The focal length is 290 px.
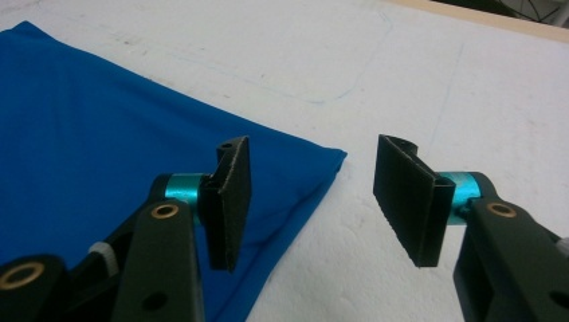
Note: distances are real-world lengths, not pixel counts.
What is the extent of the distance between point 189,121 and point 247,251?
111 millimetres

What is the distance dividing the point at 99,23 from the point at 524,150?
41.9cm

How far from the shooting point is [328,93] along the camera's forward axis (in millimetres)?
241

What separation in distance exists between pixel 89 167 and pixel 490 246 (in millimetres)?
221

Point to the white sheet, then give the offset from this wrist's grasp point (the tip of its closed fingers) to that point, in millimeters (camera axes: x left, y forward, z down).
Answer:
(403, 74), offset (-96, 144, -82)

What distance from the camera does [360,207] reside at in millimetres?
176

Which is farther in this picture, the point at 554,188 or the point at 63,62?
the point at 63,62

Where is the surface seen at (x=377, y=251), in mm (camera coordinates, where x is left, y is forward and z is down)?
(-51, 159, 50)

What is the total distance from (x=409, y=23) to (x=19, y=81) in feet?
1.25

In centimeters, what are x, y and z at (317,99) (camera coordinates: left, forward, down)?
(-2.7, 23.7, -4.9)

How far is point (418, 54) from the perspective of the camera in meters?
0.28

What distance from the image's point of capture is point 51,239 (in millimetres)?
165

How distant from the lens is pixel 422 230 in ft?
0.27

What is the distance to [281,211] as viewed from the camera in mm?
168

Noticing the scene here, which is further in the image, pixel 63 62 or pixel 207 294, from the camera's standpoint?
pixel 63 62

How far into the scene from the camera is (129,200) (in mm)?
179

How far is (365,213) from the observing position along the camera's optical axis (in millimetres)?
173

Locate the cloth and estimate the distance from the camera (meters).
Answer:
(101, 134), 0.211 meters

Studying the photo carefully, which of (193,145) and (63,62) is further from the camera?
(63,62)
